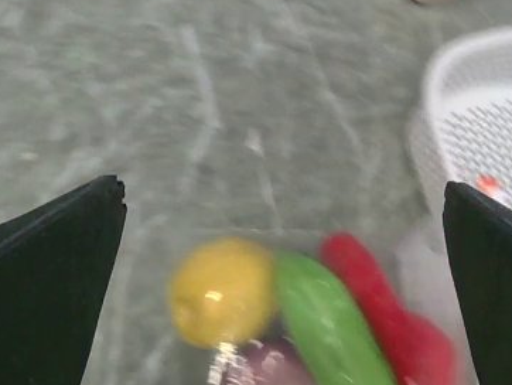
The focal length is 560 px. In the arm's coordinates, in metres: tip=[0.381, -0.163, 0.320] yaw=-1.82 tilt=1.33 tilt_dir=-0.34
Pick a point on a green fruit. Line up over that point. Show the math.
Green fruit: pixel (330, 331)
Going straight down, the gripper lands at: (174, 301)
Gap right in the image ≈ 0.089 m
Gap up in the image ≈ -0.019 m
Image right, in the arm's axes = (cos(yaw), sin(yaw)) = (cos(-1.82), sin(-1.82)) = (-0.247, -0.969)
Image up, in the arm's axes = (-sin(yaw), cos(yaw)) = (0.969, -0.247)
Move = gap right × image right + gap up × image up = 0.089 × (-0.247, -0.969) + (-0.019) × (0.969, -0.247) = (-0.040, -0.082) m
Target = tip + move = (0.381, -0.163) + (-0.040, -0.082) = (0.341, -0.245) m
Length of the move = √((-0.040)² + (-0.082)²) = 0.091 m
Lined up already (within 0.02 m)? 0.091 ≥ 0.02, so no
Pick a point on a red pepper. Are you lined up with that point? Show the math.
Red pepper: pixel (422, 355)
Going straight down, the gripper lands at: (174, 301)
Gap right in the image ≈ 0.156 m
Gap up in the image ≈ -0.030 m
Image right, in the arm's axes = (cos(yaw), sin(yaw)) = (cos(-1.82), sin(-1.82)) = (-0.247, -0.969)
Image up, in the arm's axes = (-sin(yaw), cos(yaw)) = (0.969, -0.247)
Move = gap right × image right + gap up × image up = 0.156 × (-0.247, -0.969) + (-0.030) × (0.969, -0.247) = (-0.068, -0.144) m
Target = tip + move = (0.381, -0.163) + (-0.068, -0.144) = (0.313, -0.307) m
Length of the move = √((-0.068)² + (-0.144)²) = 0.159 m
Lined up (within 0.02 m)? 0.159 ≥ 0.02, so no
